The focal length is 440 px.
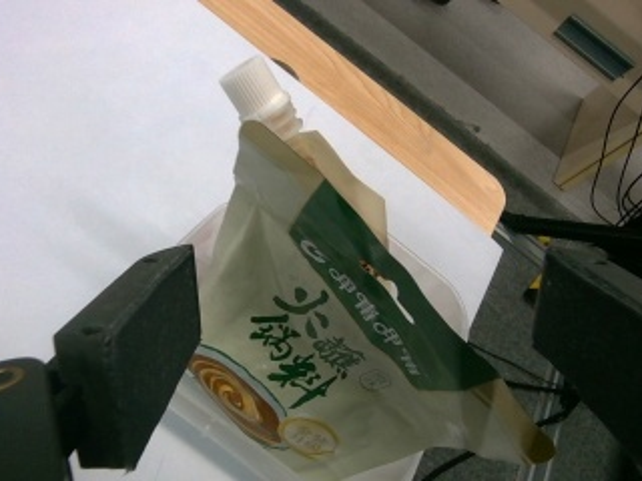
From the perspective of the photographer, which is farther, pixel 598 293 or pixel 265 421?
pixel 265 421

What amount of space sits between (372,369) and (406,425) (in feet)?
0.092

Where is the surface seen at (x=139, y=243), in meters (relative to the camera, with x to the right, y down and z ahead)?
(-0.112, 0.002, 0.271)

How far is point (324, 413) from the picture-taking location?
193mm

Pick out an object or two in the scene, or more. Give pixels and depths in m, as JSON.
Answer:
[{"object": "pouch", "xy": [336, 331], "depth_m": 0.170}]

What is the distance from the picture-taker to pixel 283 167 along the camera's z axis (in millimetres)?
127

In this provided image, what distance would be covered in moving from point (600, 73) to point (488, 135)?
35.5cm

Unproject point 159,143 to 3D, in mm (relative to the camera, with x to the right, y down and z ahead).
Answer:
(-113, -68, 305)

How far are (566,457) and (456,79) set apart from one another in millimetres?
1196

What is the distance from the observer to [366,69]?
1.376 meters

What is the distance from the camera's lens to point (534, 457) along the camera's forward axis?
12.2 cm

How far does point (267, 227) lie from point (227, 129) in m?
0.195

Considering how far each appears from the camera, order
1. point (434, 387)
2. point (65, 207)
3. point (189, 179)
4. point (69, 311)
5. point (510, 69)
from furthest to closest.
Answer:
point (510, 69), point (189, 179), point (65, 207), point (69, 311), point (434, 387)

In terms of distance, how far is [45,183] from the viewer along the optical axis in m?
0.267

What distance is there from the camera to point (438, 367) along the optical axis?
0.137 metres

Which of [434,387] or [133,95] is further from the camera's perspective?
[133,95]

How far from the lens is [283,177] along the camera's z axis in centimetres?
12.9

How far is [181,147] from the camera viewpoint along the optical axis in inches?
12.21
